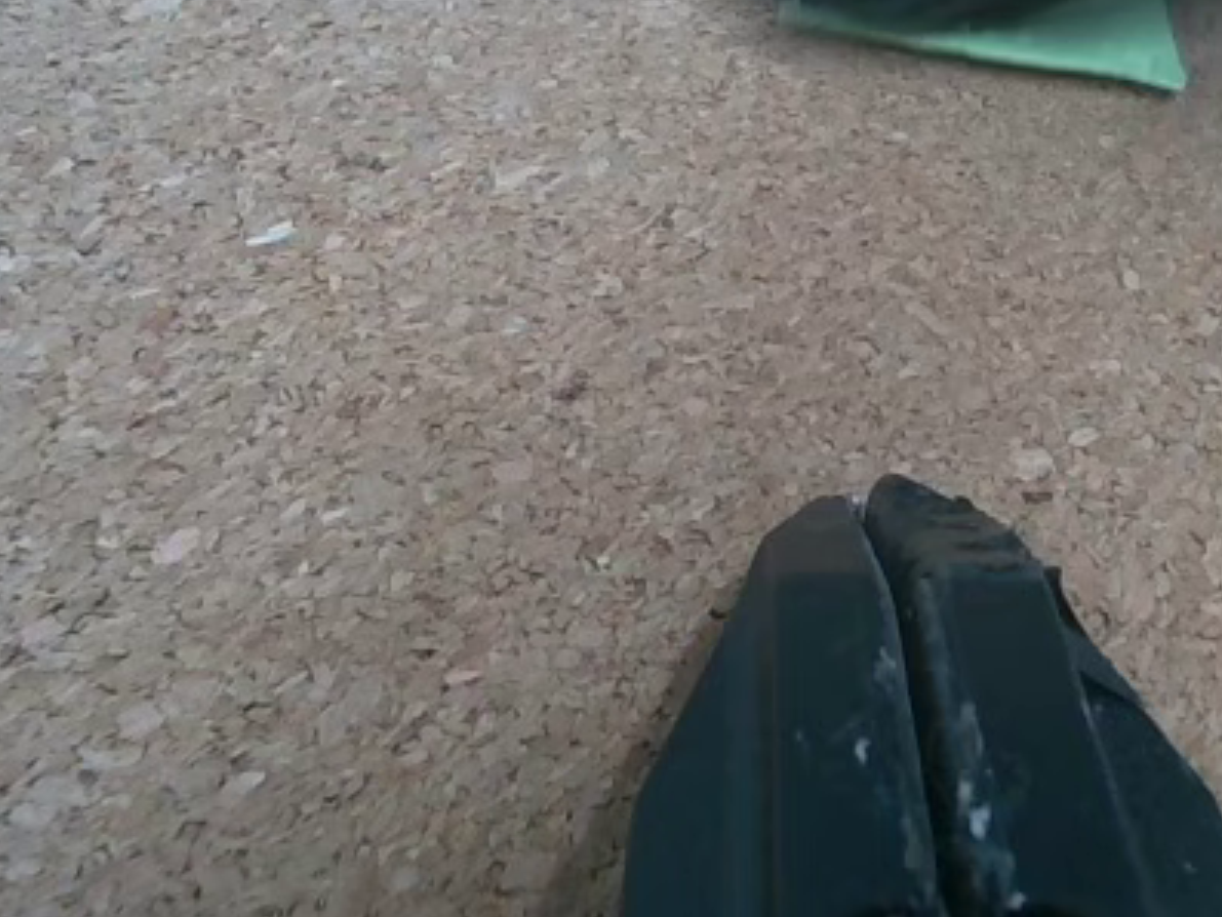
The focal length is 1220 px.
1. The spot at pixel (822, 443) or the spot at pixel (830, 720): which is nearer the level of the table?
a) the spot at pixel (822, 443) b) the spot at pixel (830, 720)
a)
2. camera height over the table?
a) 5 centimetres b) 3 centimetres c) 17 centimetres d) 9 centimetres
d)
